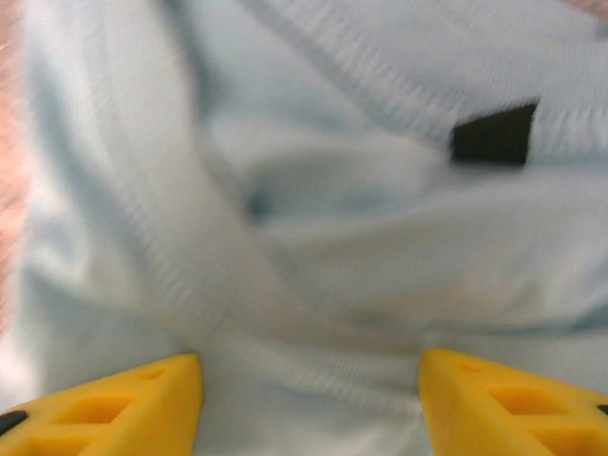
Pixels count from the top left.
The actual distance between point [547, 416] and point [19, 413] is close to 91 millimetres.
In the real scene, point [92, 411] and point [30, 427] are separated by 12 millimetres, point to point.
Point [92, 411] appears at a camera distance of 72 millimetres.
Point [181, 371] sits 82 millimetres from the camera.
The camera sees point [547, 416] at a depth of 61 millimetres.
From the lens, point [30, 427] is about 61 millimetres away.
